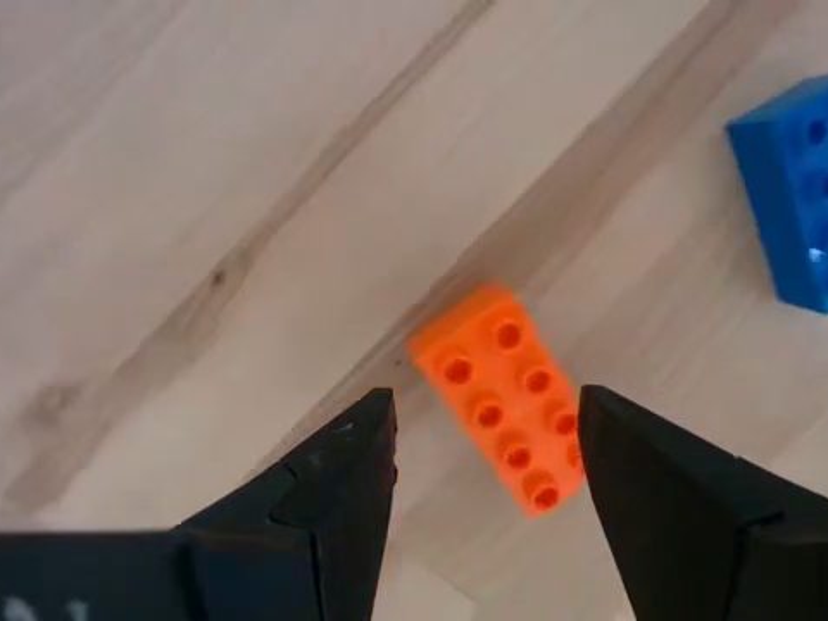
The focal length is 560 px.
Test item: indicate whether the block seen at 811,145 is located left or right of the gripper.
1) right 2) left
1)
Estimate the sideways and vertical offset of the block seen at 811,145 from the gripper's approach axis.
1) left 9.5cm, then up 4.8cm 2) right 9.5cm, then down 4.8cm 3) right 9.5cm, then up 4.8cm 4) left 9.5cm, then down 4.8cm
3)
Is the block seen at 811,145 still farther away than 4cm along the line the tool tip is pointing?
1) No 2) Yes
2)
